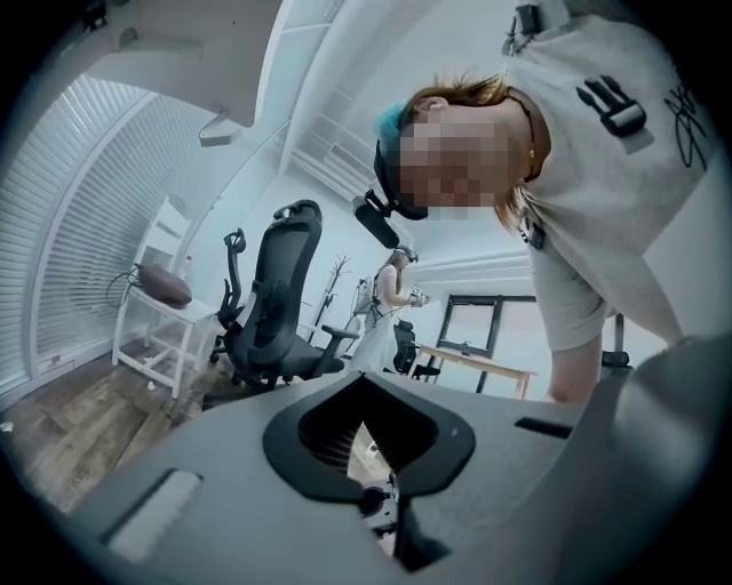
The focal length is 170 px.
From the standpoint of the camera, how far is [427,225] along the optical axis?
3861mm

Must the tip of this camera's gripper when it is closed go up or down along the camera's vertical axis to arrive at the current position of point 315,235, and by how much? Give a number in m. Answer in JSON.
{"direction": "up", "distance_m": 0.239}

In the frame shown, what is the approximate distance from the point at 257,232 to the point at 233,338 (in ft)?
7.29

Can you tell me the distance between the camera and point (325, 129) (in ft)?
7.47

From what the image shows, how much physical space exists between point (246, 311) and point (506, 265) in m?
2.60

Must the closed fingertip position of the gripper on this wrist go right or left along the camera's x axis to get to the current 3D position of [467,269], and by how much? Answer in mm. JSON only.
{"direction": "right", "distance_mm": 1512}

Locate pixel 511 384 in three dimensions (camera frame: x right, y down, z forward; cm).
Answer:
(197.9, 130.9, 167.8)

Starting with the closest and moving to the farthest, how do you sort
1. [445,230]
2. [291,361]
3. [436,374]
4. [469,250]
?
[291,361] < [436,374] < [469,250] < [445,230]

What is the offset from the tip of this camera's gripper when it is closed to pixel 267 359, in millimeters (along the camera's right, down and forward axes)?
(-360, 215, 447)

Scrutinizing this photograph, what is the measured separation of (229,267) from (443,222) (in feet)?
12.85

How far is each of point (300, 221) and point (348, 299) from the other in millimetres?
2512

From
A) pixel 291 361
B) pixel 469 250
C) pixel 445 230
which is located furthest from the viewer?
pixel 445 230

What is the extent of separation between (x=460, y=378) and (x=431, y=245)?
2646mm

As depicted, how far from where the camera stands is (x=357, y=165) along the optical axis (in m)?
2.46

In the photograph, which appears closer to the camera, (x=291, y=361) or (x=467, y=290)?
(x=291, y=361)

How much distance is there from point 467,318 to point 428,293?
894 millimetres

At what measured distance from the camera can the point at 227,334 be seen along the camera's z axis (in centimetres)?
64.6

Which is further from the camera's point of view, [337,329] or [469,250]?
[469,250]

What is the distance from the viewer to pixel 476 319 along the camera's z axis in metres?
2.45

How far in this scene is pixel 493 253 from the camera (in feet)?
6.08

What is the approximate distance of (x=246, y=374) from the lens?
1.923 feet

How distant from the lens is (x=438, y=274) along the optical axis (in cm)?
291.5

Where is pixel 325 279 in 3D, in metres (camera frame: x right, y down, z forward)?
(-0.640, -0.121, 2.890)

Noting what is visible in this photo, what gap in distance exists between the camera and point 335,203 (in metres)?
3.10

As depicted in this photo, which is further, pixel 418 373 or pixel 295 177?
pixel 295 177

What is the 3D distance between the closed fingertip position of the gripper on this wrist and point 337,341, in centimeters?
68.3

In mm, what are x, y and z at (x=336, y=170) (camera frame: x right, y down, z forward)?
(-438, -1950, 2563)
